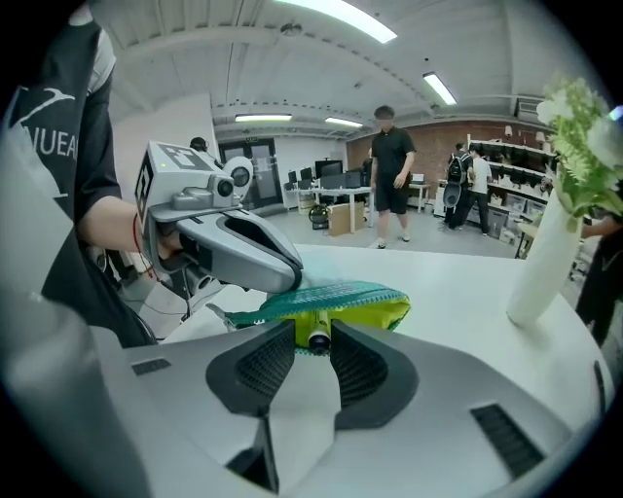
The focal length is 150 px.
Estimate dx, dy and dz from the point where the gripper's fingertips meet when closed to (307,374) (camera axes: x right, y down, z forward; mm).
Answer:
(1, 98, 39)

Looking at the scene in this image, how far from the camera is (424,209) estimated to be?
3466 millimetres

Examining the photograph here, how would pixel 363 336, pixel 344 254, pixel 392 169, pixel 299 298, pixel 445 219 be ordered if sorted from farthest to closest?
1. pixel 445 219
2. pixel 392 169
3. pixel 344 254
4. pixel 299 298
5. pixel 363 336

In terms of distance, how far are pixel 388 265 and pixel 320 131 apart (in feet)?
19.426

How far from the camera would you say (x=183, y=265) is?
0.116m

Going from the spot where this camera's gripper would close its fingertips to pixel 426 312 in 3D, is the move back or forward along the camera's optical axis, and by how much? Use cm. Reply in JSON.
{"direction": "forward", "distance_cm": 7.4}

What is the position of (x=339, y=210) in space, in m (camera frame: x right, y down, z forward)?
(0.447, -0.643, 2.397)

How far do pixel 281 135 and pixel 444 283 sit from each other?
600.1 centimetres

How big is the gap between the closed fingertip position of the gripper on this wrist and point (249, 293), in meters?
0.218

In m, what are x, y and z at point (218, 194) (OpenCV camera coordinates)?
(-0.095, -0.056, 0.131)

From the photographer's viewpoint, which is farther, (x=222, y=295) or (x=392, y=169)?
(x=392, y=169)

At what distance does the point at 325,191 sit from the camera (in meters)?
2.726

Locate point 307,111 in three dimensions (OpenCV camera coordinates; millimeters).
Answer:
(-135, -3526, 2961)

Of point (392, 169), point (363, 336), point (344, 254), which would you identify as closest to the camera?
point (363, 336)

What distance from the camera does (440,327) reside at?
0.153 meters

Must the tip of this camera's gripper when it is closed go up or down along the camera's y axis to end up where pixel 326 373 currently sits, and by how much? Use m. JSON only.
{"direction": "down", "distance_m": 0.095}

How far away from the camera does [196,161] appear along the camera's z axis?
0.393 ft

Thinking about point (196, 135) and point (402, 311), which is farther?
point (196, 135)

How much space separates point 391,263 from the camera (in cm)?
31.0

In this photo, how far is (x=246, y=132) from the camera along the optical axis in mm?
3448

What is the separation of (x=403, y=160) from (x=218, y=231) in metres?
2.052

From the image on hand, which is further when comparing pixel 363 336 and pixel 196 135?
pixel 196 135

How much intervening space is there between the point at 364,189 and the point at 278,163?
375.5 centimetres

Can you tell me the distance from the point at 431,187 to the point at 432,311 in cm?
477.3

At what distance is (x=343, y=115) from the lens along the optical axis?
11.000 ft

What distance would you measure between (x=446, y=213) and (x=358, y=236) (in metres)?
2.056

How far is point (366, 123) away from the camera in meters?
3.718
